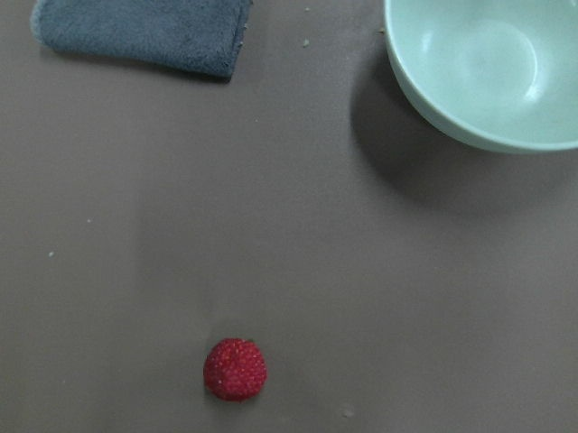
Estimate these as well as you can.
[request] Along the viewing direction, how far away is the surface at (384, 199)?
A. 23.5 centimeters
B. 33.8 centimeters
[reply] A.
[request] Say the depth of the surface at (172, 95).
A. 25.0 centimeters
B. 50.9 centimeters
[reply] A.
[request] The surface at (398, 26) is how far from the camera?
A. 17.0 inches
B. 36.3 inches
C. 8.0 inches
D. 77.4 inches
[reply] C.
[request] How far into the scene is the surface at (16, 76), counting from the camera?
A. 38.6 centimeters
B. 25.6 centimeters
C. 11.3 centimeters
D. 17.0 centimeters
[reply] B.
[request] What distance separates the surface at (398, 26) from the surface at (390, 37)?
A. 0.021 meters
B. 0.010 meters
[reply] A.
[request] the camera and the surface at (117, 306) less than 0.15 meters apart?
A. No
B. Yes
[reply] A.
